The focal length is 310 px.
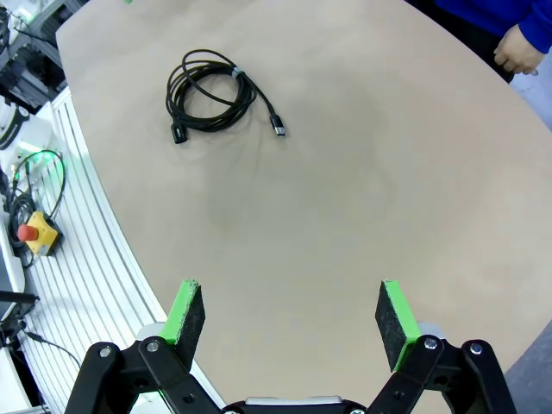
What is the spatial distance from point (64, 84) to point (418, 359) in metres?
2.35

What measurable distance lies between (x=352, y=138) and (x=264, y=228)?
0.16 metres

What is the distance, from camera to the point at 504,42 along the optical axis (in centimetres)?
43.3

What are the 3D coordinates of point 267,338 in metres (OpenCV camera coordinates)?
(-0.009, 0.147, 0.348)

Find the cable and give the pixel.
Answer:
(211,90)

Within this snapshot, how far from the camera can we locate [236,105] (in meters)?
0.41

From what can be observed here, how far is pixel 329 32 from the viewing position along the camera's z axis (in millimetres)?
435

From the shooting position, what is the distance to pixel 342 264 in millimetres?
352

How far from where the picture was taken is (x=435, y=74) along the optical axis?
0.39m

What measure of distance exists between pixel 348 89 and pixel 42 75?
7.770 feet

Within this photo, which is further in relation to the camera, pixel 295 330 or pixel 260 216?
pixel 260 216

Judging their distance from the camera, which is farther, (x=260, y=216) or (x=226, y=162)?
(x=226, y=162)

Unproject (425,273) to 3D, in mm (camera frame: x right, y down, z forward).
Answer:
(175, 70, 330)

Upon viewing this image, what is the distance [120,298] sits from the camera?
0.55 metres

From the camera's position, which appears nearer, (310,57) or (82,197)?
(310,57)

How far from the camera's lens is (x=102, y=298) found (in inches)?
22.13

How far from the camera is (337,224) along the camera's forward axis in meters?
0.36

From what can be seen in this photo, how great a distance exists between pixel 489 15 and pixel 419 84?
321 mm
